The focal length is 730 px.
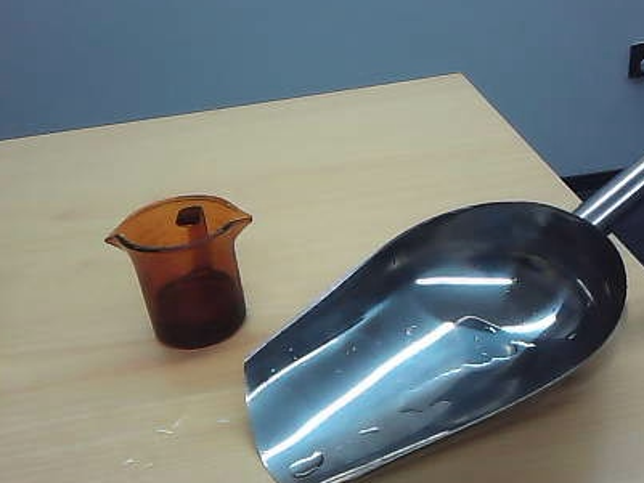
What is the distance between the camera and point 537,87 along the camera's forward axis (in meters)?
1.912

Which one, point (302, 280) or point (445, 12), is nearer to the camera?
point (302, 280)

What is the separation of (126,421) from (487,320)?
170 millimetres

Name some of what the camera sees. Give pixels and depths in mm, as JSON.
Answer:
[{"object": "scoop", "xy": [448, 331], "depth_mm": 326}]

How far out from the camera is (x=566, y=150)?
2017 mm

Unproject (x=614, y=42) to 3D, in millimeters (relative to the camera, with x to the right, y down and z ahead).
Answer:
(746, -507, 1880)

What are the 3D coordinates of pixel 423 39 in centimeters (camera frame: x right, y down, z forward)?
(24.7, -49.3, 179.6)

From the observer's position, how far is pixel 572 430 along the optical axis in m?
0.295

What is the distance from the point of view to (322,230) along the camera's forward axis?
18.53 inches

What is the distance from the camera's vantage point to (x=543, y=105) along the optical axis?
1.940 metres

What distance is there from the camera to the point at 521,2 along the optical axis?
1.788 meters

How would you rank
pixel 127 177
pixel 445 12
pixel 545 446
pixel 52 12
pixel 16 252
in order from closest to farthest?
pixel 545 446
pixel 16 252
pixel 127 177
pixel 52 12
pixel 445 12

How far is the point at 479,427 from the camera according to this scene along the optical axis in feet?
0.995

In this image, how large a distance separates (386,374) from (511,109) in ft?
5.694

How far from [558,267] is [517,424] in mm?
72

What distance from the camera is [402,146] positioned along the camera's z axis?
57.6cm

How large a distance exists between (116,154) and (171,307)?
0.999 feet

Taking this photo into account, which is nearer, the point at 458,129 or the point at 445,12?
the point at 458,129
